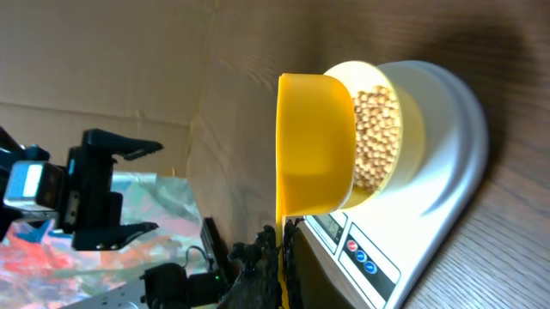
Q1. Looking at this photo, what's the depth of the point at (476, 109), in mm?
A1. 198 mm

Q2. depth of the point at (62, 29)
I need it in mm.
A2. 735 mm

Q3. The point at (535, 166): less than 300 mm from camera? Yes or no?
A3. Yes

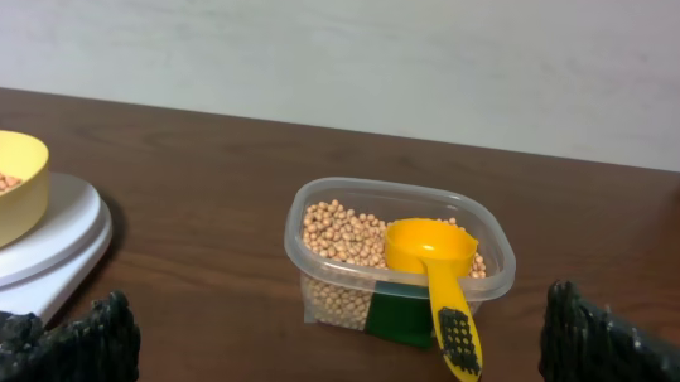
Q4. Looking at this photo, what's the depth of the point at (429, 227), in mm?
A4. 310 mm

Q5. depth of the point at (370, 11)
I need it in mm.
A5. 538 mm

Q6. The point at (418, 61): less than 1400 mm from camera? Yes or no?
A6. Yes

